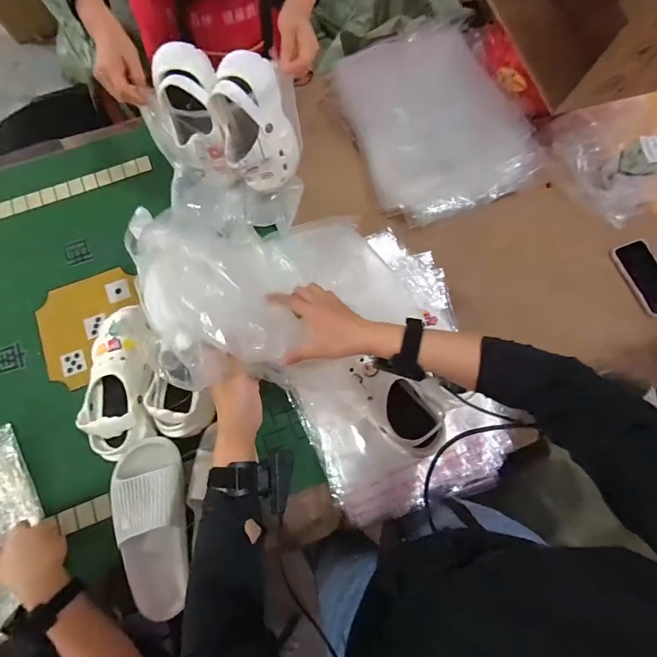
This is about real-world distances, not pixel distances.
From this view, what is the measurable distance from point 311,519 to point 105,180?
812 mm

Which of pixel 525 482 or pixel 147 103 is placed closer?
pixel 147 103

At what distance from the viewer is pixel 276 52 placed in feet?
1.858

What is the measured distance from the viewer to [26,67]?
1.502m

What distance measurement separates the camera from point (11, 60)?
1516mm

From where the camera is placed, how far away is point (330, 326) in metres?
0.460

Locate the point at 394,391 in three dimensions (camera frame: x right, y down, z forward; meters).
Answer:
(0.132, 0.127, 0.724)

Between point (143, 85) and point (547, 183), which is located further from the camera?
point (547, 183)

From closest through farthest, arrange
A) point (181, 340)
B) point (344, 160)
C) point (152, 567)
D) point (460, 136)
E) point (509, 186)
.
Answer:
point (181, 340), point (152, 567), point (509, 186), point (460, 136), point (344, 160)

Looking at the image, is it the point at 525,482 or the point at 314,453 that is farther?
the point at 525,482

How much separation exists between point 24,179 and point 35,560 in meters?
0.793

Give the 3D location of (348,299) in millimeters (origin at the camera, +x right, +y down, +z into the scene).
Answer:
(32, -46, 585)

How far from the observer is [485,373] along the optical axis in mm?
422

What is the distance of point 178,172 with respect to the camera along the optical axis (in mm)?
708

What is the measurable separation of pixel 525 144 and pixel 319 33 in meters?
1.310

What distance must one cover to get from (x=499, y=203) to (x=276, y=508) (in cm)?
78.7

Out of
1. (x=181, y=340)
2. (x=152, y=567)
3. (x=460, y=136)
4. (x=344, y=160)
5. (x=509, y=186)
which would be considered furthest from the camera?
(x=344, y=160)

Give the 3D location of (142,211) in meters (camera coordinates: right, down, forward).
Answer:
(-0.283, -0.178, 0.552)

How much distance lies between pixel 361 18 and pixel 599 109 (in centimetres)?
58.2

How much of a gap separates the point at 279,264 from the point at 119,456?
1.344 feet

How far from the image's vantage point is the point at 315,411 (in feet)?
2.066

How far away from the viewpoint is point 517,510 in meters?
0.774

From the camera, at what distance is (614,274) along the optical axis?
74.8 cm
